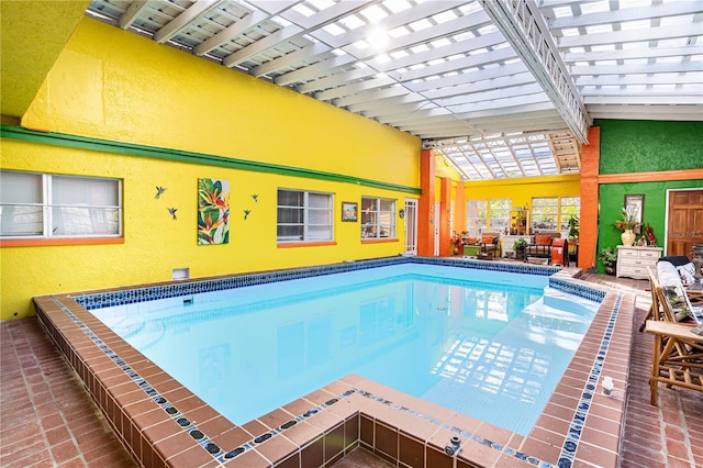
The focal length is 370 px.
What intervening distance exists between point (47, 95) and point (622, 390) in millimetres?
7250

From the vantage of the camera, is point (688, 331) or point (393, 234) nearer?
point (688, 331)

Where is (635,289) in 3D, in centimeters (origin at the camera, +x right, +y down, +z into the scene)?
(539, 105, 699)

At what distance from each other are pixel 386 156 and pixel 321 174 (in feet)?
9.29

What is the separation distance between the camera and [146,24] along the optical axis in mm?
5816

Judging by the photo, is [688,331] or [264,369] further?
[264,369]

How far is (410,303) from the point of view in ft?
22.4

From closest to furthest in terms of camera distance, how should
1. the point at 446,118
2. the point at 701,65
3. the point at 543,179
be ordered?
the point at 701,65, the point at 446,118, the point at 543,179

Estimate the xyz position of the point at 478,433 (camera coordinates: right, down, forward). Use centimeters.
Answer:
(70, 110, 203)

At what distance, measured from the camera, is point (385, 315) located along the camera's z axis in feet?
19.7

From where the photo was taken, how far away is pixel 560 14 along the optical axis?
17.1ft

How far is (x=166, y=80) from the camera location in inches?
248

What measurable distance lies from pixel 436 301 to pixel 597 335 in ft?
10.8

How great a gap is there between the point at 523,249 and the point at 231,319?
930 cm

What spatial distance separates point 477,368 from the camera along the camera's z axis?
153 inches

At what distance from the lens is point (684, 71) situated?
6.21 m

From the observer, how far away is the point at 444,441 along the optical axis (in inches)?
75.7

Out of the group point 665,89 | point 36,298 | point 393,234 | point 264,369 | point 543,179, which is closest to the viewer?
point 264,369

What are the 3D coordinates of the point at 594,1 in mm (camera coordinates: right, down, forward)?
(3003, -2868, 4543)

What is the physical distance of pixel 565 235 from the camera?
1467cm

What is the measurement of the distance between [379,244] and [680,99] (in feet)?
24.4

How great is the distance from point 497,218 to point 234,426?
16110 millimetres

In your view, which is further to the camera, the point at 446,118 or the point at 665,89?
the point at 446,118
